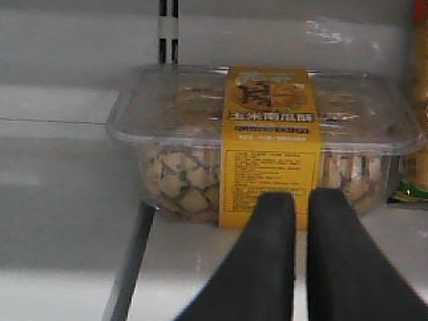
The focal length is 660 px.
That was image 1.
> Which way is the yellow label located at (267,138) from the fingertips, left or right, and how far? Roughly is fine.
2 centimetres to the left
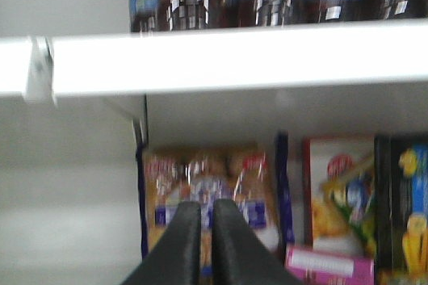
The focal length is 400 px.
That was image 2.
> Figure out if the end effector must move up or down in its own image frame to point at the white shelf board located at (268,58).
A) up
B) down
A
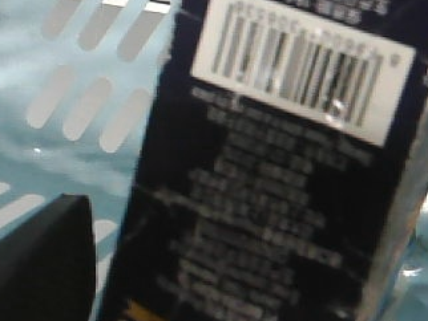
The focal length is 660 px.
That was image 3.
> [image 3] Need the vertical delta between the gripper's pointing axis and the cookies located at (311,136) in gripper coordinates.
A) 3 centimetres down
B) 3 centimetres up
B
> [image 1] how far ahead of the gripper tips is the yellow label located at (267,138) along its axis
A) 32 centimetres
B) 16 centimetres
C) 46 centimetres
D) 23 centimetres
A
